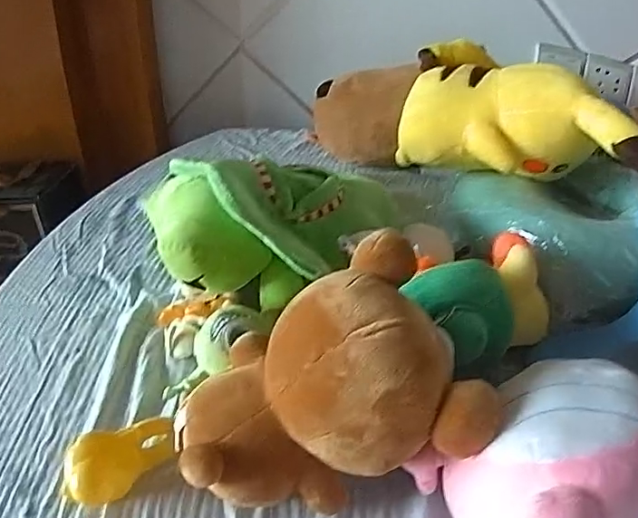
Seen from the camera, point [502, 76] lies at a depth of 54.2 cm.
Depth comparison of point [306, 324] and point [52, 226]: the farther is point [52, 226].
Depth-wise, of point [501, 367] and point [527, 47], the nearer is point [501, 367].
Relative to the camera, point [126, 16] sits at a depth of 78.4 cm.
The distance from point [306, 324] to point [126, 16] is 70.0 cm.
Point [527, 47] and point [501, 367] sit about 60.2 cm from each other.
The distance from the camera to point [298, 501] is 36.3 cm.
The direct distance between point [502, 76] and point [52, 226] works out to 69.4 cm.
